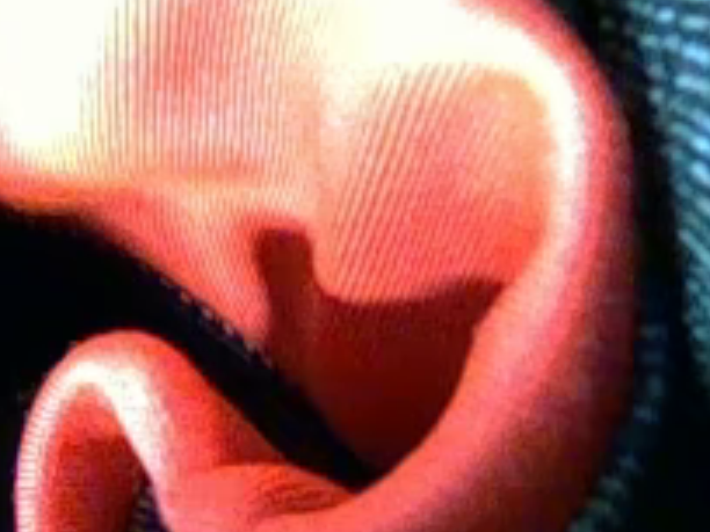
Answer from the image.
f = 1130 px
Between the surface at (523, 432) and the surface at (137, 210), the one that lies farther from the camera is the surface at (137, 210).
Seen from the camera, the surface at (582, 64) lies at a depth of 8.1 cm.
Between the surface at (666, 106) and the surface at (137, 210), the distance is 5.0 cm.
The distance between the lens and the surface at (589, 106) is 8.0 cm.
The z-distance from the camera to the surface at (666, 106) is 8.0 cm.
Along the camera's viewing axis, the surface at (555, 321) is 7.4 cm out.
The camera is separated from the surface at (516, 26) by 8.2 cm.
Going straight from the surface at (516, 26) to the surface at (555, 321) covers 2.2 cm.
